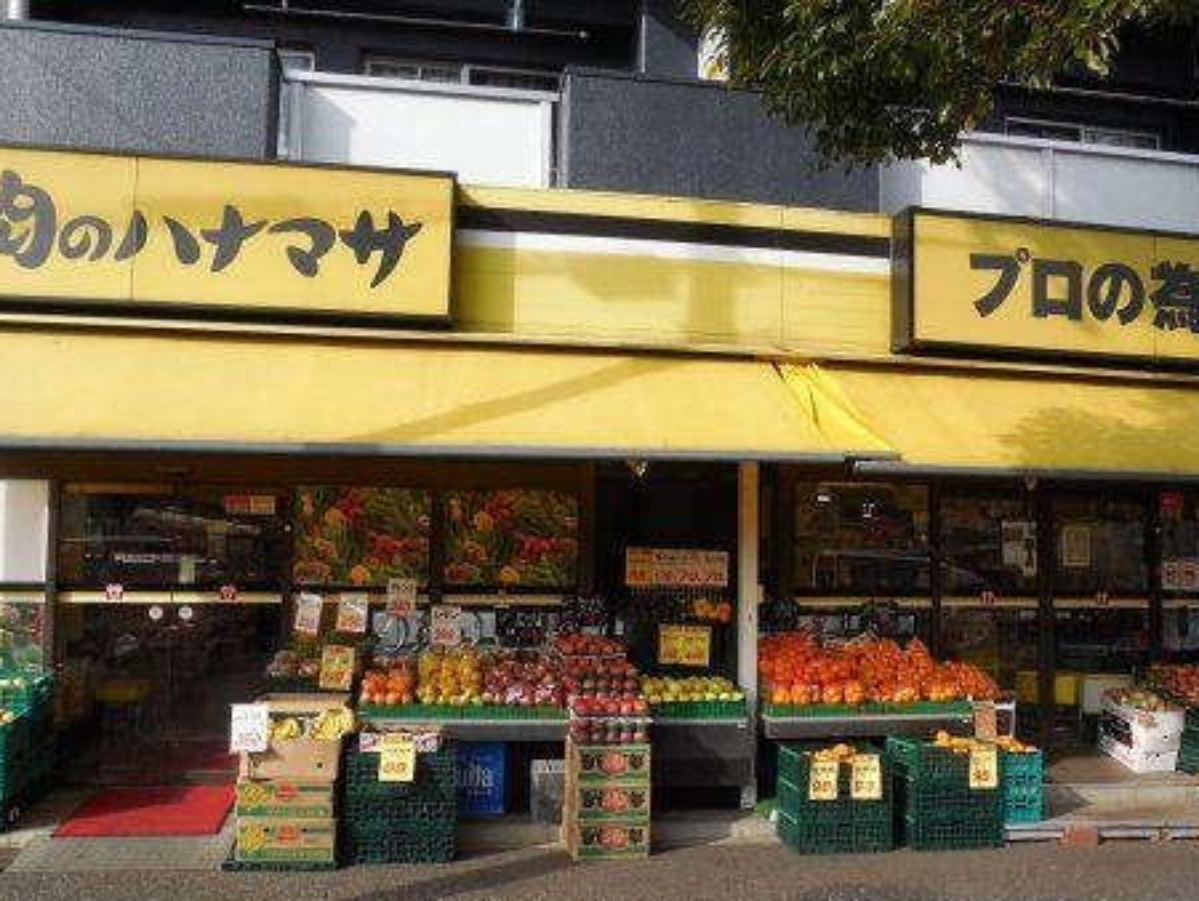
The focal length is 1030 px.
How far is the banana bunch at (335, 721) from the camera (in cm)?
676.6
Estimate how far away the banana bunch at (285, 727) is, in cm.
664.5
